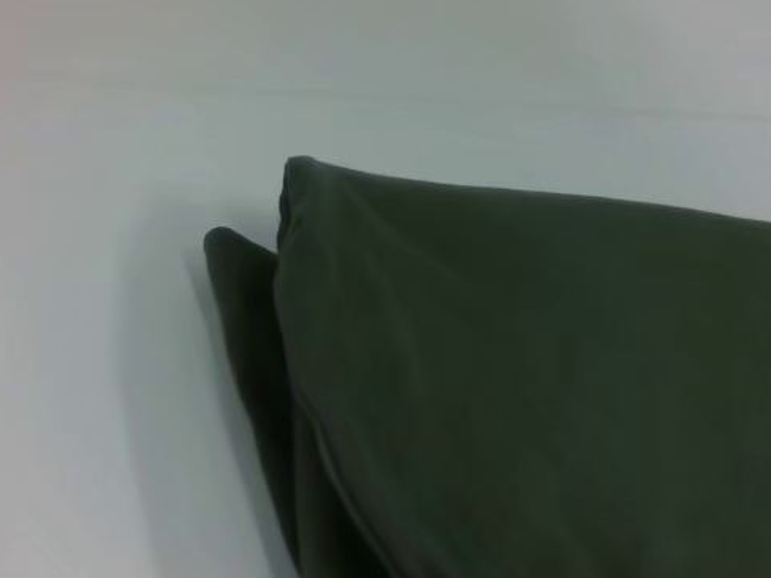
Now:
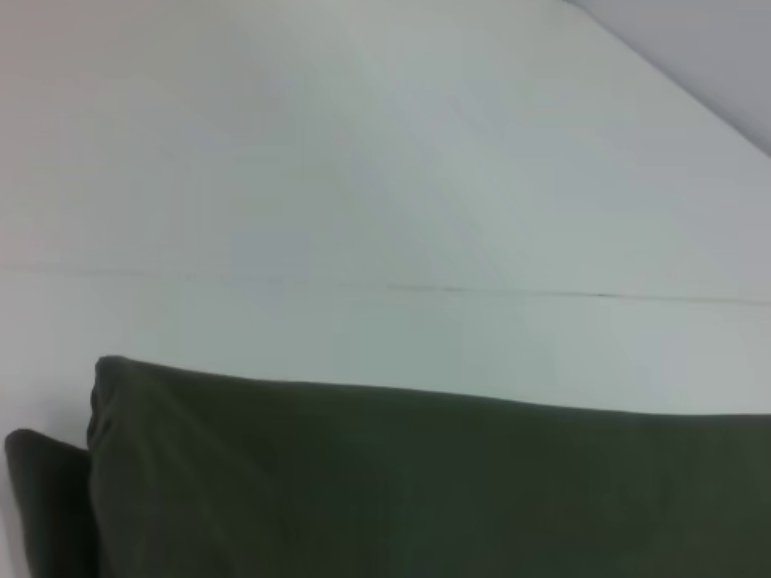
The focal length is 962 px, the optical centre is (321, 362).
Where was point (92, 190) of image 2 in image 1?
[257, 10]
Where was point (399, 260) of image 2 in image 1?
[578, 81]
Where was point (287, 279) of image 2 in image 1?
[460, 100]
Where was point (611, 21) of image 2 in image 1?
out of view
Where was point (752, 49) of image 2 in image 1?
out of view
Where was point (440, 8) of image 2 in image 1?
out of view
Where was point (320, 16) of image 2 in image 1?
out of view
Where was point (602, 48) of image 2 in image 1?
out of view
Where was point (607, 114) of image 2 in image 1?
out of view
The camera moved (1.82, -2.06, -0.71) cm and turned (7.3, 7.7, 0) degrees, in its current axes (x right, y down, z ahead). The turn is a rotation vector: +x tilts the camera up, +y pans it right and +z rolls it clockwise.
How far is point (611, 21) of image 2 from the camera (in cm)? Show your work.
Match in image 1: out of view, so can't triangulate
Depth by eye ≈ 110.7 cm
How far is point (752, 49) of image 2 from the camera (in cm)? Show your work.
Match in image 1: out of view, so can't triangulate
Depth by eye ≈ 97.2 cm
